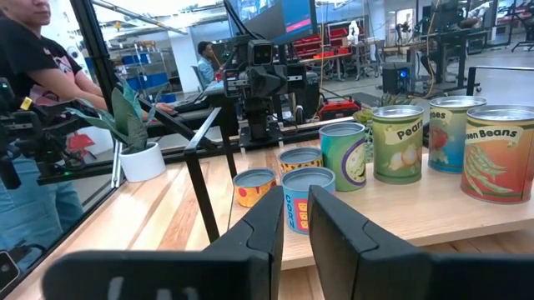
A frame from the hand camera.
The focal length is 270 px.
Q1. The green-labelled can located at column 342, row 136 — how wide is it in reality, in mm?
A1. Around 58 millimeters, I'd say.

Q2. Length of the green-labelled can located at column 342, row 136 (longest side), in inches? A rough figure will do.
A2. Maybe 4 inches.

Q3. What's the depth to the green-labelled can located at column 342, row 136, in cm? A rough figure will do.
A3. The green-labelled can located at column 342, row 136 sits about 37 centimeters away.

